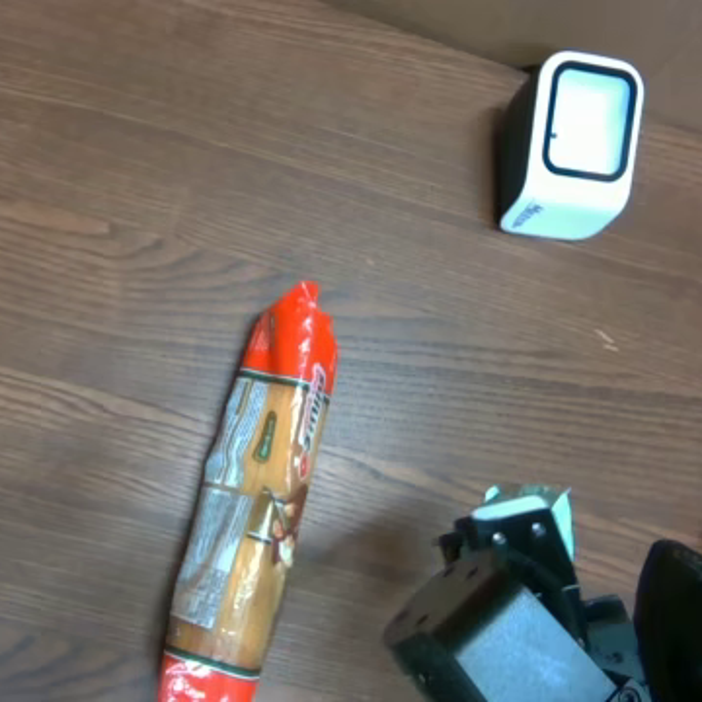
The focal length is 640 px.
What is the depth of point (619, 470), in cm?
50.3
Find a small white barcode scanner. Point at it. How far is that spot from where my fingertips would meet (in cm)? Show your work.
Where the fingertips would meet: at (287, 577), depth ≈ 9.5 cm
Small white barcode scanner: at (566, 147), depth ≈ 47.7 cm
Forward = object depth - fingertip depth = 47.7 - 9.5 = 38.2 cm
Right of the fingertips ≈ 20.7 cm
Down from the fingertips ≈ -19.0 cm
Straight-line distance = sqrt(forward^2 + right^2 + down^2) = sqrt(38.2^2 + 20.7^2 + (-19.0)^2) = 47.4 cm
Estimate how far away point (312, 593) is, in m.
0.437
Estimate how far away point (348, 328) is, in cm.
48.5
